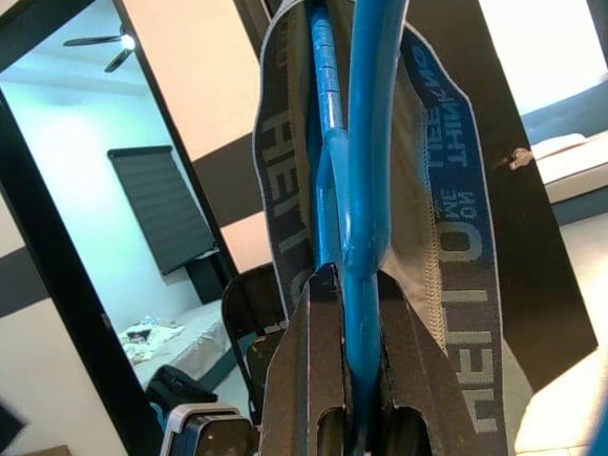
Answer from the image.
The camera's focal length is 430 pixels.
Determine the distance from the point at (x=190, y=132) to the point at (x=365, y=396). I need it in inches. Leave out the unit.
43.0
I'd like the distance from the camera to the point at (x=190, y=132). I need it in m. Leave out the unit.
1.086
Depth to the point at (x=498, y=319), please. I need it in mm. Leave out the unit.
130
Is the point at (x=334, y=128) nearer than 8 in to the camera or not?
Yes
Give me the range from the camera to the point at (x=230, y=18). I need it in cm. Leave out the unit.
101.4
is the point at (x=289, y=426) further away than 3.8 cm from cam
Yes
